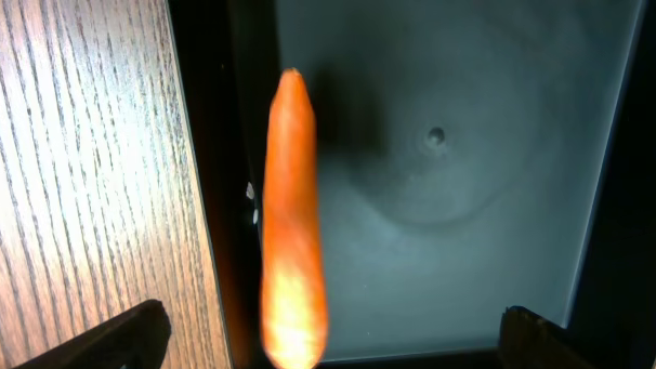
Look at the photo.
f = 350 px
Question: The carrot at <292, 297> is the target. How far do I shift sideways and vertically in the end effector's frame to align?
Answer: left: 1.7 cm, then down: 2.8 cm

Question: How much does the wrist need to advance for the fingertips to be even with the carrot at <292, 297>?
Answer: 3.9 cm

